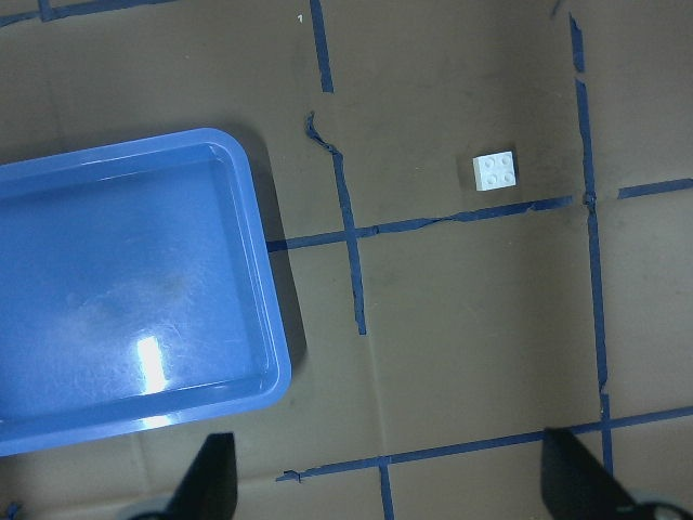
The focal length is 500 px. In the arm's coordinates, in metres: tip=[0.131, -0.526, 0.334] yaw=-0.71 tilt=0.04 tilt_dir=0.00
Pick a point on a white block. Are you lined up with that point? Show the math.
White block: pixel (494, 170)
Spot straight below the gripper: (350, 290)
Gap right in the image: about 0.135 m
Gap up in the image: about 0.112 m
Image right, in the arm's axes = (cos(yaw), sin(yaw)) = (cos(-0.71), sin(-0.71)) = (0.758, -0.652)
Image up, in the arm's axes = (-sin(yaw), cos(yaw)) = (0.652, 0.758)
Move = gap right * image right + gap up * image up = 0.135 * (0.758, -0.652) + 0.112 * (0.652, 0.758) = (0.175, -0.003) m
New position = tip + move = (0.131, -0.526) + (0.175, -0.003) = (0.306, -0.529) m
Length of the move = sqrt(0.175^2 + (-0.003)^2) = 0.175 m
Lined up (within 0.02 m)? 0.175 >= 0.02, so no
